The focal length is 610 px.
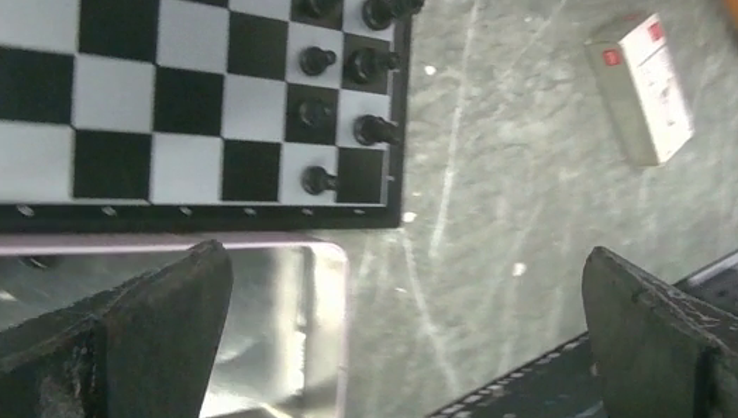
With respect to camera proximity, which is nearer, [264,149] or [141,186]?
[141,186]

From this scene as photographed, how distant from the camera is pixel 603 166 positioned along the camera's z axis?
480mm

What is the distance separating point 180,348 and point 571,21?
0.414 metres

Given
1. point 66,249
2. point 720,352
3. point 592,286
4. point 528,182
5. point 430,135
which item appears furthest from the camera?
point 528,182

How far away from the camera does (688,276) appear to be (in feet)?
1.820

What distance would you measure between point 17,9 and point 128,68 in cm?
4.7

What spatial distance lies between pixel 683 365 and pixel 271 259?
270 mm

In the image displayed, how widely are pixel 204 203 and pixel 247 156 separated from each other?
31 millimetres

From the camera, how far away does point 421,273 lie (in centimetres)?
39.5

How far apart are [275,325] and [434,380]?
4.93 inches

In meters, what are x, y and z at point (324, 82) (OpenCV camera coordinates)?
(-0.023, -0.069, 0.330)

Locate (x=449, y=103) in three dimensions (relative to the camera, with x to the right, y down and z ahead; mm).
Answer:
(54, -70, 396)

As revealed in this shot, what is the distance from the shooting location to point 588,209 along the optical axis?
0.474m

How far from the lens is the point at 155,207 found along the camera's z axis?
11.55 inches

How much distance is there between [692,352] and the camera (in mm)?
83

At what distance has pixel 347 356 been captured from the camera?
35.4 cm

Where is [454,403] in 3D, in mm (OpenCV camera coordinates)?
(59, 132, 417)

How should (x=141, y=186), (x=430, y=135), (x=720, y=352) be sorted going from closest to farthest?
(x=720, y=352) → (x=141, y=186) → (x=430, y=135)

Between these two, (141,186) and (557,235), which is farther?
(557,235)

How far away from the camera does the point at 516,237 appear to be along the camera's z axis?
1.430 feet

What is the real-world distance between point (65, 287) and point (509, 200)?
0.911ft

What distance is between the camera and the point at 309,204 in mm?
333

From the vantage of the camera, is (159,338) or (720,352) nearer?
(720,352)
